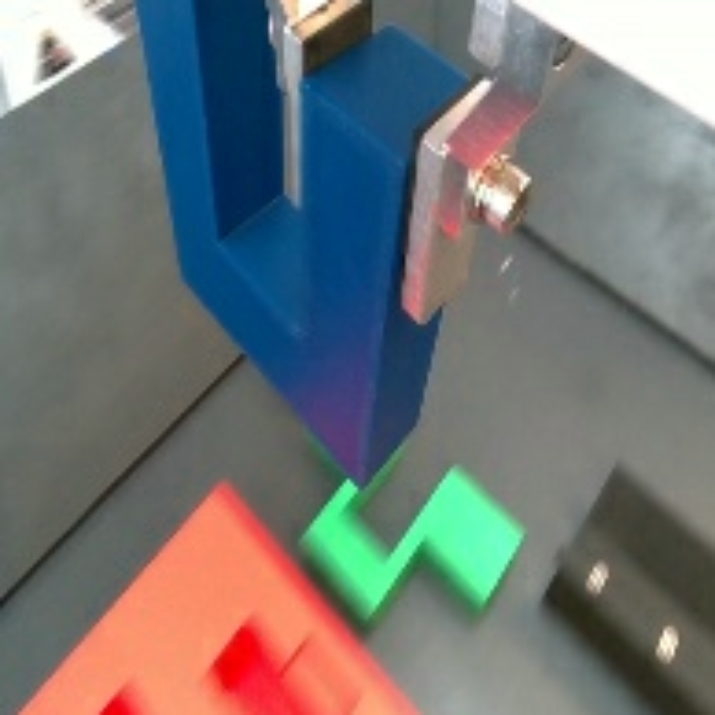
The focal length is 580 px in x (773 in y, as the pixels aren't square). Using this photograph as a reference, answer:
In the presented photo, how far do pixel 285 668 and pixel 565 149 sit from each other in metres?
0.432

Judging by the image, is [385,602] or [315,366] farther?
[385,602]

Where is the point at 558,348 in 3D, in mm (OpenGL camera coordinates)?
(176, 6, -511)

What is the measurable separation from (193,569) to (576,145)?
0.442 m

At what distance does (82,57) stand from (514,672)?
529mm

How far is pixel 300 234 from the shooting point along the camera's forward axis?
20.8cm

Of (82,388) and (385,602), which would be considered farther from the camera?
(82,388)

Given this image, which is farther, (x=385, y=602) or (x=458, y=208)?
(x=385, y=602)

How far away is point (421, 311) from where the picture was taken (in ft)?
0.470

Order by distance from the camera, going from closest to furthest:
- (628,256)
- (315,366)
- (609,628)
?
(315,366), (609,628), (628,256)

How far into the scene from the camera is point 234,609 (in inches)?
13.43

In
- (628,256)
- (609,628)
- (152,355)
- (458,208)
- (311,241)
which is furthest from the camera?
(628,256)

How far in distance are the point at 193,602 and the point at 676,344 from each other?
0.433m

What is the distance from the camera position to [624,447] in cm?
46.4

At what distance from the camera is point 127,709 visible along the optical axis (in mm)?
334

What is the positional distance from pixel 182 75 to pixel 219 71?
0.040 ft

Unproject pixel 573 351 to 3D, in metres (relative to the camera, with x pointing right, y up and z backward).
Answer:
(0.188, 0.004, -0.508)

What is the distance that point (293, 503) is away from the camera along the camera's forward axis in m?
0.435

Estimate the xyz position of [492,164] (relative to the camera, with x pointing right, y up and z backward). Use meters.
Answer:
(0.027, 0.029, -0.116)

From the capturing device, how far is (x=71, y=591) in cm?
39.9

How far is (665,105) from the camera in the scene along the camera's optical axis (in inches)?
20.17

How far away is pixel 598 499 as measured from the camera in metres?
0.420

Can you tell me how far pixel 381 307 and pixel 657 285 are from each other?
17.73 inches
